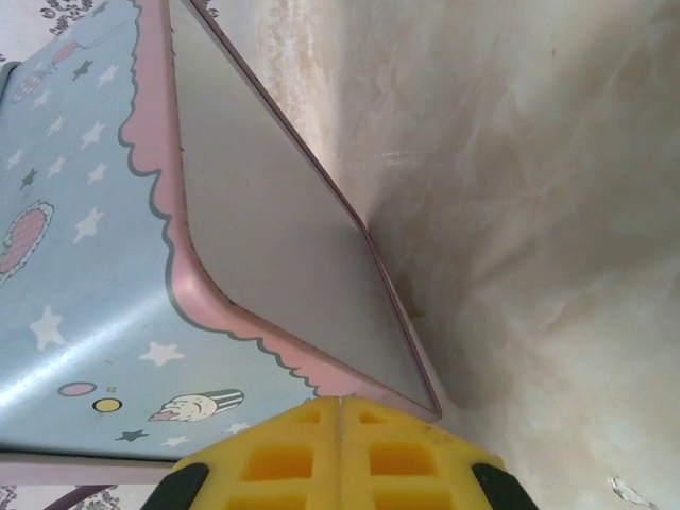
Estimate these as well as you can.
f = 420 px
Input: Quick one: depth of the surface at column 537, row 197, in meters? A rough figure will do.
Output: 0.12 m
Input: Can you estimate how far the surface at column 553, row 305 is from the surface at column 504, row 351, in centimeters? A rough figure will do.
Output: 3 cm
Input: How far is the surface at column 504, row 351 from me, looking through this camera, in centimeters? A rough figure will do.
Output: 15 cm
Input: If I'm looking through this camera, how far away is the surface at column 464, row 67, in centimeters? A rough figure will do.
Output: 14 cm
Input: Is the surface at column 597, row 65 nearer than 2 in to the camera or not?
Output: no
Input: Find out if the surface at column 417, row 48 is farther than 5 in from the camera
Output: yes
